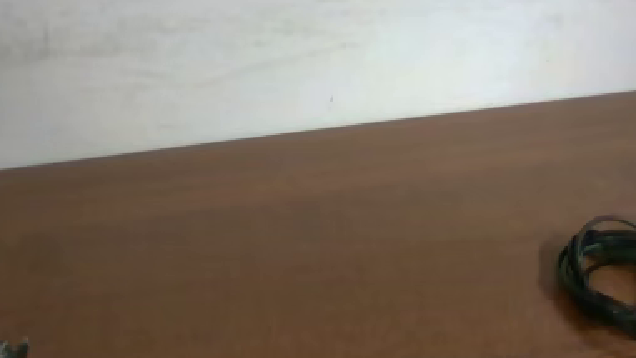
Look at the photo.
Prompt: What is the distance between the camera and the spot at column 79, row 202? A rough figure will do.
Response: It's roughly 510 millimetres from the lens.

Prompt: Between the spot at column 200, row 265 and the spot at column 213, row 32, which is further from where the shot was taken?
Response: That's the spot at column 213, row 32.

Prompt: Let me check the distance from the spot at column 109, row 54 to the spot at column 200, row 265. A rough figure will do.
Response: About 274 millimetres apart.

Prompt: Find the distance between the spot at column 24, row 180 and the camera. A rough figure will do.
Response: That's 556 millimetres.

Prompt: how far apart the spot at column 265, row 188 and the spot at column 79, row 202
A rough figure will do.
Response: Around 180 millimetres.

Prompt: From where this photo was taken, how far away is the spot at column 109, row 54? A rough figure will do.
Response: I'd say 555 millimetres.

